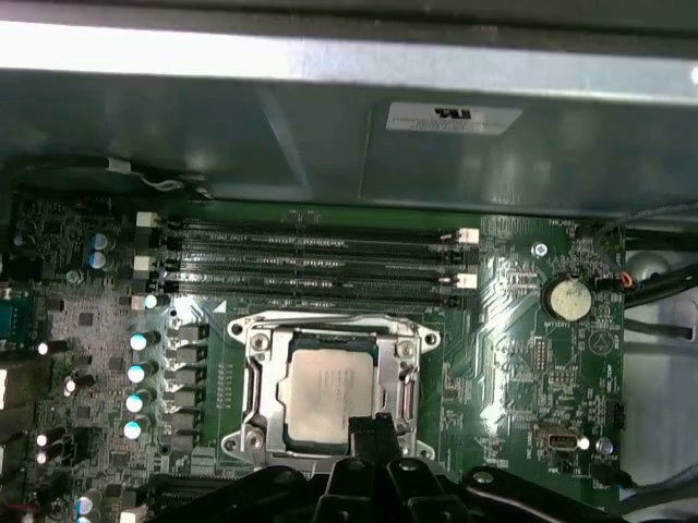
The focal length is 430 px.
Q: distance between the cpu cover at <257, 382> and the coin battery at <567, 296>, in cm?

15.3cm

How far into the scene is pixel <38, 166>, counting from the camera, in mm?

153mm

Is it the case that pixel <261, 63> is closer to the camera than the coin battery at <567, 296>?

yes

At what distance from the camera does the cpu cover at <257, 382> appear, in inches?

8.0in

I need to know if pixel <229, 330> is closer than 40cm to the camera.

yes

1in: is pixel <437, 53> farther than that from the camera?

yes

